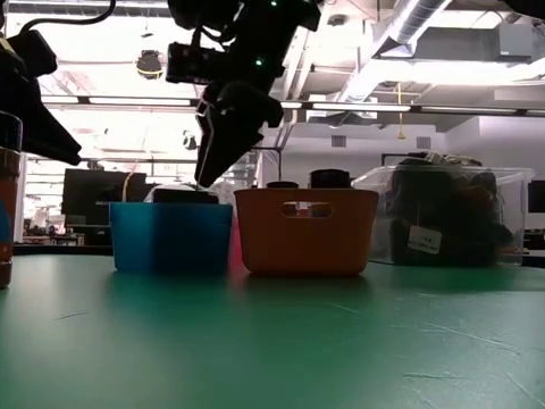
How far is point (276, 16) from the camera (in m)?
0.37
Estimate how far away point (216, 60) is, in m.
0.35
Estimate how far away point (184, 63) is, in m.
0.34
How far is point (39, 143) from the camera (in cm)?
43.9
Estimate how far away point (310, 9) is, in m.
0.37
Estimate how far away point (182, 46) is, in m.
0.34
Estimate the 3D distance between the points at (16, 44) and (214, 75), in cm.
21.2
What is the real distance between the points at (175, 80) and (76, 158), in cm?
16.0
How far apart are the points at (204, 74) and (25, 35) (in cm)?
20.1
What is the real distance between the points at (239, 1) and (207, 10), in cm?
3.4
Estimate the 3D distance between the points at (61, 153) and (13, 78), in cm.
11.1
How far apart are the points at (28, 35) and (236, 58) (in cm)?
22.4
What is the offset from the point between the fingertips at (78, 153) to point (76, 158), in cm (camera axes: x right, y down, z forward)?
-1.4, 0.2, 2.5
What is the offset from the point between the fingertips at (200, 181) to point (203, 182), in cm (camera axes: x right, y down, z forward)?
0.7, 0.3, -2.9
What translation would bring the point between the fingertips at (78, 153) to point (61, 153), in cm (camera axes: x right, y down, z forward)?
-2.9, -0.3, 1.9
